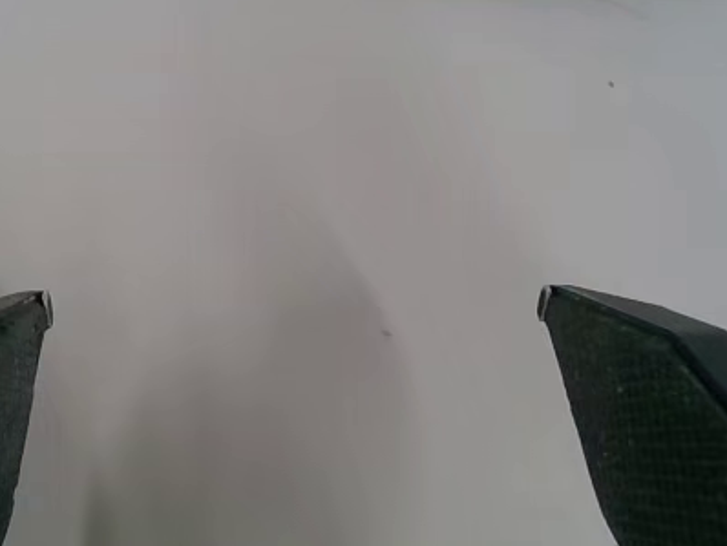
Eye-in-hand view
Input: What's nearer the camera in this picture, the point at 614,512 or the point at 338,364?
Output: The point at 614,512
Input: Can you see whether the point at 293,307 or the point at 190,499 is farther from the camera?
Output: The point at 293,307
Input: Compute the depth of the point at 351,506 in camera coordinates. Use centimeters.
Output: 11.6 centimeters
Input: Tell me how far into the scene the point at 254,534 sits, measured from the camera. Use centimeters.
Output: 10.9 centimeters
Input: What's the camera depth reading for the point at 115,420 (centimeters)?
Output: 11.0 centimeters
